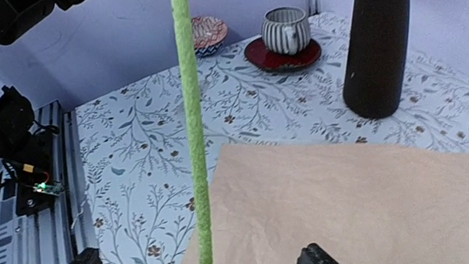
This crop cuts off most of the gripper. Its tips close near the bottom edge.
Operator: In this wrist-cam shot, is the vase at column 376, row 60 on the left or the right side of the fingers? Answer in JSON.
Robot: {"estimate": "right"}
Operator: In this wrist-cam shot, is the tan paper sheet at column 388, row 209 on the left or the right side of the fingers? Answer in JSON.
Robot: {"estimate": "right"}
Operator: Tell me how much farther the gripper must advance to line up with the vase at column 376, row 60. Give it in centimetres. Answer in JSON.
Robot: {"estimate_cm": 27.5}
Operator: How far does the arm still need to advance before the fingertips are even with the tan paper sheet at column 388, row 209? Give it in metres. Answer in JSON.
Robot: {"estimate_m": 0.143}
